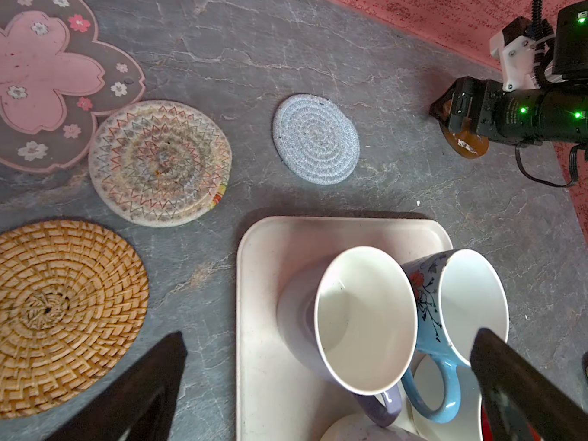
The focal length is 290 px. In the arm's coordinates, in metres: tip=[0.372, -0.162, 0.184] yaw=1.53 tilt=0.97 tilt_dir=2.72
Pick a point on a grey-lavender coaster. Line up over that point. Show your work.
Grey-lavender coaster: at (317, 138)
Going straight down, the gripper lands at: (222, 329)
Error right in the image ≈ 0.078 m
Error up in the image ≈ 0.181 m
Image right, in the arm's axes = (cos(yaw), sin(yaw)) = (cos(1.53), sin(1.53)) = (0.041, 0.999)
Image up, in the arm's axes = (-sin(yaw), cos(yaw)) = (-0.999, 0.041)
Move = error right × image right + error up × image up = 0.078 × (0.041, 0.999) + 0.181 × (-0.999, 0.041) = (-0.178, 0.085) m
New position = tip + move = (0.372, -0.162) + (-0.178, 0.085) = (0.194, -0.077) m
Length of the move = √((-0.178)² + 0.085²) = 0.197 m
Already lined up (within 0.02 m)? 0.197 ≥ 0.02, so no
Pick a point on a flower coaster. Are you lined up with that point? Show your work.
Flower coaster: at (14, 66)
Going straight down, the gripper lands at: (222, 329)
Error right in the image ≈ -0.175 m
Error up in the image ≈ 0.171 m
Image right, in the arm's axes = (cos(yaw), sin(yaw)) = (cos(1.53), sin(1.53)) = (0.041, 0.999)
Image up, in the arm's axes = (-sin(yaw), cos(yaw)) = (-0.999, 0.041)
Move = error right × image right + error up × image up = -0.175 × (0.041, 0.999) + 0.171 × (-0.999, 0.041) = (-0.178, -0.168) m
New position = tip + move = (0.372, -0.162) + (-0.178, -0.168) = (0.194, -0.330) m
Length of the move = √((-0.178)² + (-0.168)²) = 0.245 m
Lined up (within 0.02 m)? 0.245 ≥ 0.02, so no
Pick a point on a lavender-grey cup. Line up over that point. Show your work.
Lavender-grey cup: at (365, 317)
Going straight down, the gripper lands at: (222, 329)
Error right in the image ≈ 0.116 m
Error up in the image ≈ 0.007 m
Image right, in the arm's axes = (cos(yaw), sin(yaw)) = (cos(1.53), sin(1.53)) = (0.041, 0.999)
Image up, in the arm's axes = (-sin(yaw), cos(yaw)) = (-0.999, 0.041)
Move = error right × image right + error up × image up = 0.116 × (0.041, 0.999) + 0.007 × (-0.999, 0.041) = (-0.002, 0.116) m
New position = tip + move = (0.372, -0.162) + (-0.002, 0.116) = (0.370, -0.046) m
Length of the move = √((-0.002)² + 0.116²) = 0.116 m
Already lined up (within 0.02 m)? 0.116 ≥ 0.02, so no
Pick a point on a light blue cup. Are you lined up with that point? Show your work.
Light blue cup: at (468, 295)
Going straight down, the gripper lands at: (222, 329)
Error right in the image ≈ 0.192 m
Error up in the image ≈ 0.023 m
Image right, in the arm's axes = (cos(yaw), sin(yaw)) = (cos(1.53), sin(1.53)) = (0.041, 0.999)
Image up, in the arm's axes = (-sin(yaw), cos(yaw)) = (-0.999, 0.041)
Move = error right × image right + error up × image up = 0.192 × (0.041, 0.999) + 0.023 × (-0.999, 0.041) = (-0.015, 0.193) m
New position = tip + move = (0.372, -0.162) + (-0.015, 0.193) = (0.357, 0.031) m
Length of the move = √((-0.015)² + 0.193²) = 0.194 m
Lined up (within 0.02 m)? 0.194 ≥ 0.02, so no
